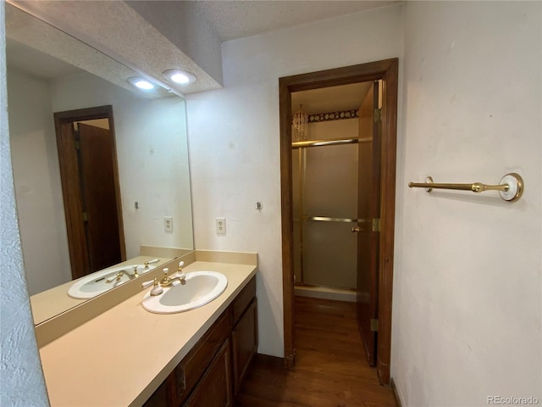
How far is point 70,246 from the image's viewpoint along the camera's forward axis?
100 cm

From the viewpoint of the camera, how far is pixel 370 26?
1276 mm

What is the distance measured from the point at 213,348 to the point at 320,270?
76.7 inches

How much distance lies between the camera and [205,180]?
165 centimetres

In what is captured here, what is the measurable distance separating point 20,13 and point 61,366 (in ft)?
4.19

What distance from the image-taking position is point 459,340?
0.72 metres

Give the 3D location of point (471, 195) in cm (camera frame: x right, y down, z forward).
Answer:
(61, -2, 65)

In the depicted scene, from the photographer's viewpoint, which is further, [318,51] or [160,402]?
[318,51]

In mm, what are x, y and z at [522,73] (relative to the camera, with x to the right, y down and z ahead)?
(562, -291, 483)

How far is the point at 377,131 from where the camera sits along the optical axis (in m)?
1.48

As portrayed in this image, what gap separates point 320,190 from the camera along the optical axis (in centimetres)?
271

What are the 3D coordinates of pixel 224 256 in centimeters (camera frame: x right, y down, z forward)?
(-36, 41, 166)

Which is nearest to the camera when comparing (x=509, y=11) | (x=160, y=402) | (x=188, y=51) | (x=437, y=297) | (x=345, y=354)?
(x=509, y=11)

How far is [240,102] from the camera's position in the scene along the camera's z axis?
1.51 meters

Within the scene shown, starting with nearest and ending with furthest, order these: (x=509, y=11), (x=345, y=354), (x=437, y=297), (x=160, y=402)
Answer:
1. (x=509, y=11)
2. (x=160, y=402)
3. (x=437, y=297)
4. (x=345, y=354)

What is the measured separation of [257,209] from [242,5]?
3.90 ft

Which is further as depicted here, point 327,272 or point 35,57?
point 327,272

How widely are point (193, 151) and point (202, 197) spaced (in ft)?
1.16

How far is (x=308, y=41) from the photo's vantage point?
4.49 feet

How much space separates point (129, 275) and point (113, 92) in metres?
1.04

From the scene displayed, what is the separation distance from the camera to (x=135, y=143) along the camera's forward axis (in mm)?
1381

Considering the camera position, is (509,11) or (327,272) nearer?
(509,11)

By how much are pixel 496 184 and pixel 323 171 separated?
215cm
